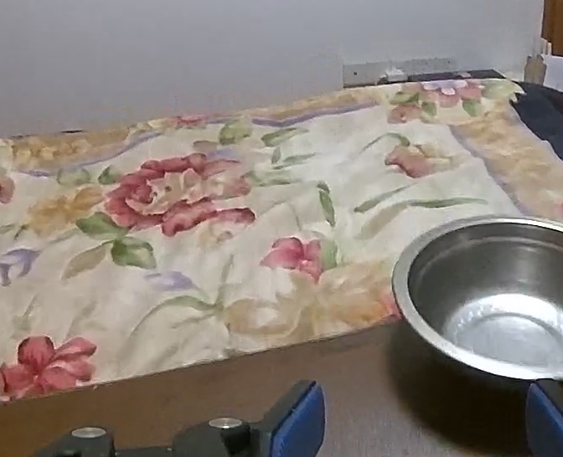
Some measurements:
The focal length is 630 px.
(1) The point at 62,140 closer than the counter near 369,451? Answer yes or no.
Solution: No
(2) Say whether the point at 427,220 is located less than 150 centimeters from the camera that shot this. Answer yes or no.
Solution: Yes
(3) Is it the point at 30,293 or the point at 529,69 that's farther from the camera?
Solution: The point at 529,69, it's more distant.
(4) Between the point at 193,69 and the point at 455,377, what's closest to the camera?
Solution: That's the point at 455,377.
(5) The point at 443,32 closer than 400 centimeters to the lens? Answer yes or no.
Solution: Yes
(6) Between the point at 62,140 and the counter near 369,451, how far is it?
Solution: My estimate is 120.9 centimeters.
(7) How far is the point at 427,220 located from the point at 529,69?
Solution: That's roughly 134.1 centimeters.
